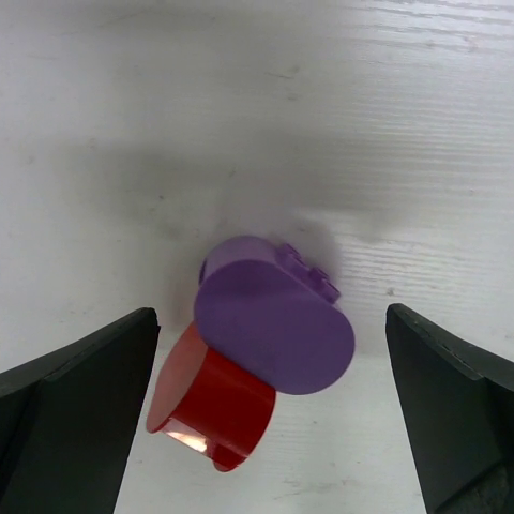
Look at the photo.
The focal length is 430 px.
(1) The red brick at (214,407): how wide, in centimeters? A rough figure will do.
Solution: approximately 3 centimeters
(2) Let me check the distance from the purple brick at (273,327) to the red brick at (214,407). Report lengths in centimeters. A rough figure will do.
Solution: approximately 3 centimeters
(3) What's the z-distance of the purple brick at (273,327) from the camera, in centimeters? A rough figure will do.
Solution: approximately 14 centimeters
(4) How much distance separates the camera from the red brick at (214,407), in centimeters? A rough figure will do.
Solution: approximately 14 centimeters
